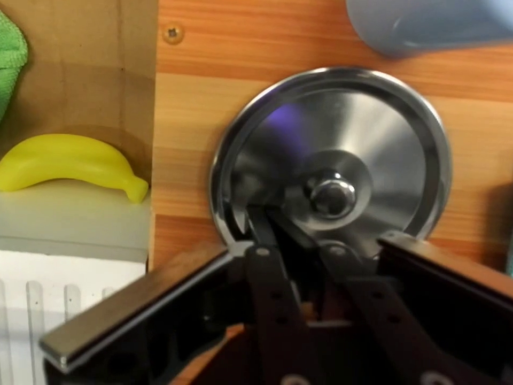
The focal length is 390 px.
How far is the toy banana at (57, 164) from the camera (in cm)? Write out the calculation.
Physical size: about 8.4 cm
Edge pixels: (1, 159), (132, 171)
Apparent size = sqrt((132 - 1)^2 + (171 - 159)^2) = 132 px
Distance from the camera = focal length * physical size / apparent size = 390 * 8.4 / 132 = 24.8 cm
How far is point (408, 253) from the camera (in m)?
0.123
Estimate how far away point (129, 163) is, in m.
0.272
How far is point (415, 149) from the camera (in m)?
0.158
